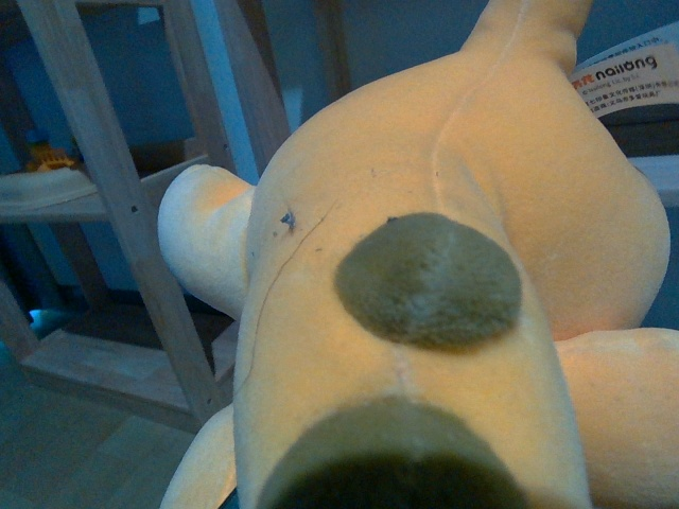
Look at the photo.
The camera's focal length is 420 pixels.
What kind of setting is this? It is a dim indoor space with wooden frames or shelving against a bluish wall.
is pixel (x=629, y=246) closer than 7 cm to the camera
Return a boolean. False
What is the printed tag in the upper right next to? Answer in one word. Plush
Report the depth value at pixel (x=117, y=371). Around 93.7 cm.
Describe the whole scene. A pale orange-yellow plush toy with rounded limbs and two olive-brown patches fills most of the view, with a white printed tag beside it at the upper right. Behind it on the left is a light wooden frame with shelves, one of which holds a pale object with something small and yellow-orange on it. The room is dim with a blue tint.
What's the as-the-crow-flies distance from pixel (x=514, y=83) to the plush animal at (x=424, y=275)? Around 7.0 cm.
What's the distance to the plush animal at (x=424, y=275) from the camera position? Around 5.9 cm.
